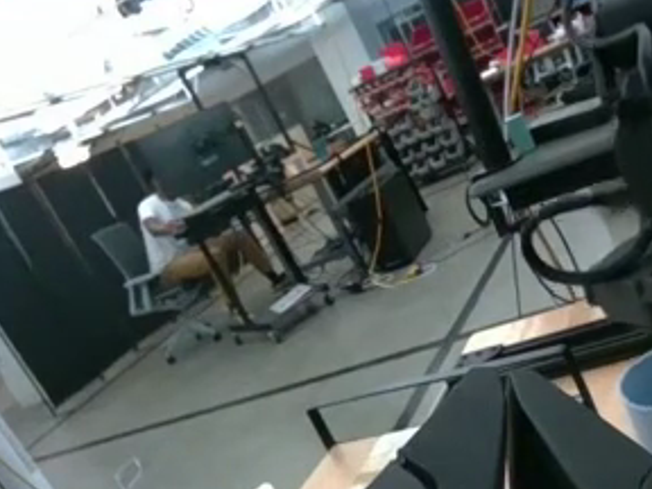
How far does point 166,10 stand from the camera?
5316 mm

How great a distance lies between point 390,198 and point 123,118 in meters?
1.959

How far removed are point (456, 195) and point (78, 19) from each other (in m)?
2.895

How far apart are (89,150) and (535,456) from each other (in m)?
5.570

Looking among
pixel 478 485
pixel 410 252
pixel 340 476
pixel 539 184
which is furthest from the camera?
pixel 410 252

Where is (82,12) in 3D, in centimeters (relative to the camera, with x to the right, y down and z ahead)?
(-158.5, -153.7, 521.8)

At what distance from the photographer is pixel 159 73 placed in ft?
17.721

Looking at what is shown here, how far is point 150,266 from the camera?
5276 millimetres

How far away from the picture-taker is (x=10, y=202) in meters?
5.170

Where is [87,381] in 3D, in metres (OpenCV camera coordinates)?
(-1.605, 0.947, 5.278)

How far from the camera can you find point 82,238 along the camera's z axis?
5.419m

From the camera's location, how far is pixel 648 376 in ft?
1.696

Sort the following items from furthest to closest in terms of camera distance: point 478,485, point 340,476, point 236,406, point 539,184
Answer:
point 236,406
point 539,184
point 340,476
point 478,485

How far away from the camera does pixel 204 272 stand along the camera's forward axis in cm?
521.9

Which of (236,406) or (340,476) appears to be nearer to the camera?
(340,476)

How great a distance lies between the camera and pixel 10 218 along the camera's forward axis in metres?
5.157

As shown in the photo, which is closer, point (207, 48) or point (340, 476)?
point (340, 476)

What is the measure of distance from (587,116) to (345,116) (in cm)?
452.4

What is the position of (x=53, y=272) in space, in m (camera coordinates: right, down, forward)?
(-1.813, 0.201, 5.279)

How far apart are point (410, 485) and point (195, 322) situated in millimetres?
5473

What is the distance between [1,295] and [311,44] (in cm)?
272.8

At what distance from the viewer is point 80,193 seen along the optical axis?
5417mm

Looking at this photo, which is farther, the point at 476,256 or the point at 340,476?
the point at 476,256
